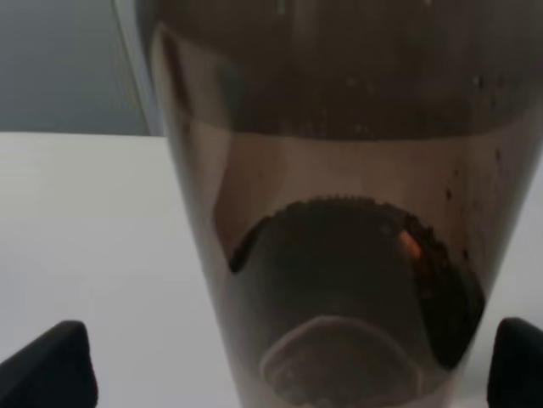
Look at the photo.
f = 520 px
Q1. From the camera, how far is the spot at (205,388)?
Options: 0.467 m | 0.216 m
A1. 0.216 m

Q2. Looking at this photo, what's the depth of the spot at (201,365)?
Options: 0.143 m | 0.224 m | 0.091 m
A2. 0.224 m

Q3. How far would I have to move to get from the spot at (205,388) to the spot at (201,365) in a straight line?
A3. 0.011 m.

